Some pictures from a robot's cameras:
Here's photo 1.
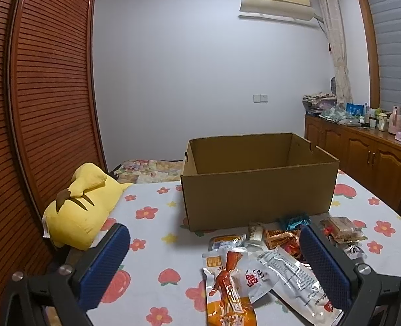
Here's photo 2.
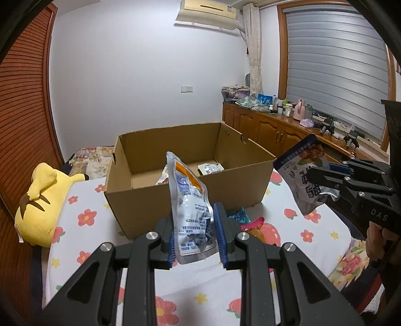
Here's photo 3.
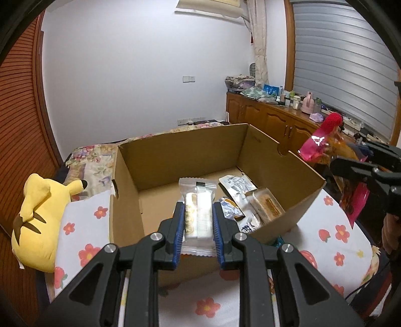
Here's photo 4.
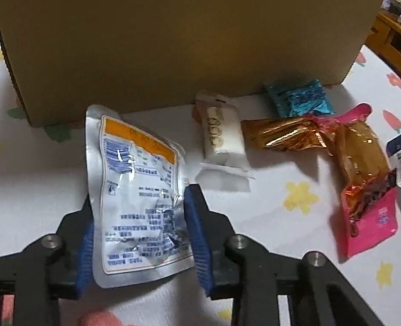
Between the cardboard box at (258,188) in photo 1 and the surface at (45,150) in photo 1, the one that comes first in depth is the cardboard box at (258,188) in photo 1.
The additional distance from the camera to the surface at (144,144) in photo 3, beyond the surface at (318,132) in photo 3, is 16.5 cm.
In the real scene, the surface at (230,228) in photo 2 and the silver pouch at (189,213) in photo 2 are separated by 3.1 cm, point to point.
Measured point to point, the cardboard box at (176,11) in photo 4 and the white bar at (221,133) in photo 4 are 7.6 cm apart.
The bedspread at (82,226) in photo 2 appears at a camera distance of 24.5 cm.
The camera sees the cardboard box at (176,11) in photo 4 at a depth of 11.8 cm.
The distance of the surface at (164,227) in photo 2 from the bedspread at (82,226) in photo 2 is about 30.3 cm.
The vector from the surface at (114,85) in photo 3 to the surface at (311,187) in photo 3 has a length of 198.7 cm.
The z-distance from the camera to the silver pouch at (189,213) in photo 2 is 10.2 cm.
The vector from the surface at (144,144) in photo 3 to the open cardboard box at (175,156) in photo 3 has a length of 7.4 cm.
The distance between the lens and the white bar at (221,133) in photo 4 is 15.9 cm.
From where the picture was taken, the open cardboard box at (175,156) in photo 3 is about 32.8 cm away.
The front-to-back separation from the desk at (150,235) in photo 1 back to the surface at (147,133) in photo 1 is 186.5 cm.
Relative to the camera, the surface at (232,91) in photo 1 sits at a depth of 211.5 cm.
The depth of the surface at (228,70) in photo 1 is 203.1 cm.
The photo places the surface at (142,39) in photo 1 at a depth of 187.5 cm.
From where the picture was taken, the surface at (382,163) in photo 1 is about 103.9 cm away.
